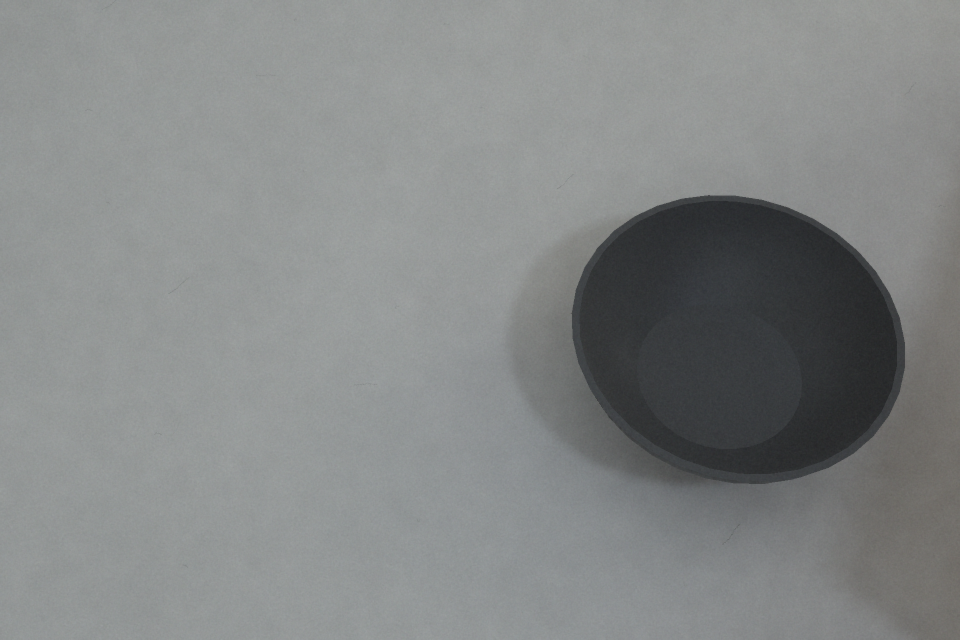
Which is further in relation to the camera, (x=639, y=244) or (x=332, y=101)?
(x=332, y=101)

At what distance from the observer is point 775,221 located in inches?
18.90

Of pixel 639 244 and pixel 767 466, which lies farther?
pixel 639 244

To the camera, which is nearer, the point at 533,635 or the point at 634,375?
the point at 533,635

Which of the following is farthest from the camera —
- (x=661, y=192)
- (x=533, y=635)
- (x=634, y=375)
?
(x=661, y=192)

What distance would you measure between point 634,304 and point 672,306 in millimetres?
19

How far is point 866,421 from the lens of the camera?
0.435m

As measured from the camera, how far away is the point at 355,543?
446mm

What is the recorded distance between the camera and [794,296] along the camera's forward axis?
488 millimetres

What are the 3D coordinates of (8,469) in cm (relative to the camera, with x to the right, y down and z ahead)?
(-18.9, 6.0, 46.1)

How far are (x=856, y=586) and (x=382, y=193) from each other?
0.265m

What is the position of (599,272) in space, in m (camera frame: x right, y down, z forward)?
(0.049, -0.019, 0.467)

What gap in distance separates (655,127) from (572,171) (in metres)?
0.049

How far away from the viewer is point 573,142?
1.802ft

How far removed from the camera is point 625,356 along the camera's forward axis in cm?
47.9

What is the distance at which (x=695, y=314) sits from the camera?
49.5cm

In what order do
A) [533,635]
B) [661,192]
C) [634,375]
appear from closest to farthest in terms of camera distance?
[533,635]
[634,375]
[661,192]

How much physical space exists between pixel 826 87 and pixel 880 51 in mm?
39

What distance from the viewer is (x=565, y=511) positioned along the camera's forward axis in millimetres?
453

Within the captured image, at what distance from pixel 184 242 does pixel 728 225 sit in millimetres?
241

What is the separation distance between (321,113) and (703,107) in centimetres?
18.6

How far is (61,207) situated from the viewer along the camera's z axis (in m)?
0.528

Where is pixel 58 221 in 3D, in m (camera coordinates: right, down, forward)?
(-0.192, -0.045, 0.524)
